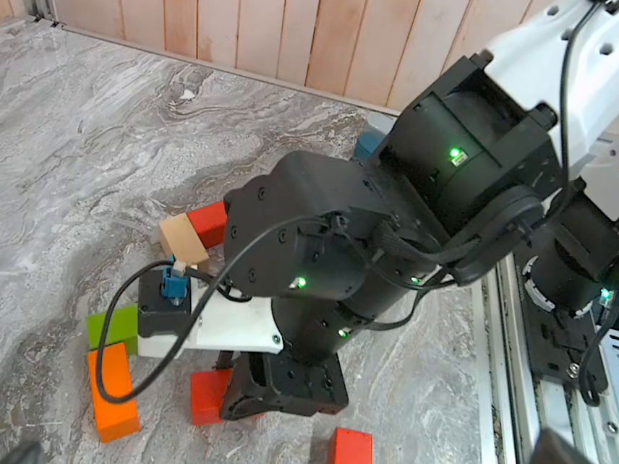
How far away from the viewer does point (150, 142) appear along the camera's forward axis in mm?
580

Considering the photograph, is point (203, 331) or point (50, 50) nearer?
point (203, 331)

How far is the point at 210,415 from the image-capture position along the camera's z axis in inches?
15.54

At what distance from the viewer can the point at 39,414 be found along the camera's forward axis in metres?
0.386

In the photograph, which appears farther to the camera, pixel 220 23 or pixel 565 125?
pixel 220 23

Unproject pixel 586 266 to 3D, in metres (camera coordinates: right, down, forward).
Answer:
(0.256, 0.027, 0.470)

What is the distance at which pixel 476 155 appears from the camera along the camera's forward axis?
23.9 cm

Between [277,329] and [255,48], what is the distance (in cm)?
53.5

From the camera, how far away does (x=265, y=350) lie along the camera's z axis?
32.5cm

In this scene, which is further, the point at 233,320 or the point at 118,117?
the point at 118,117

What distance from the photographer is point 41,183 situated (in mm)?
514

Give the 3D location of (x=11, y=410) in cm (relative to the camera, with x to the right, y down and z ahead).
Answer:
(-23.2, 12.8, 38.3)

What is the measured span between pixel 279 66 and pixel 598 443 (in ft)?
1.966

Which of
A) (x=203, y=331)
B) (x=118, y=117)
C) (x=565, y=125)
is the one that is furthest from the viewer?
(x=118, y=117)

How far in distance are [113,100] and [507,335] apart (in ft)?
1.739

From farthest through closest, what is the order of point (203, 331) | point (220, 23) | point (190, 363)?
point (220, 23)
point (190, 363)
point (203, 331)

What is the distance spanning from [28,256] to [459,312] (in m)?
0.429

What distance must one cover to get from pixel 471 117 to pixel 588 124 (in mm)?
55

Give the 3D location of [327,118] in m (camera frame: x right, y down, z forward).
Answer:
(0.023, -0.150, 0.666)

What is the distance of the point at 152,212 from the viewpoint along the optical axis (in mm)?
519

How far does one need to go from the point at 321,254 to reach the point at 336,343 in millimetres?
114

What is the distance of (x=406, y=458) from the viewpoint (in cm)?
41.9

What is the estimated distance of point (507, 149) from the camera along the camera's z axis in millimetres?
235
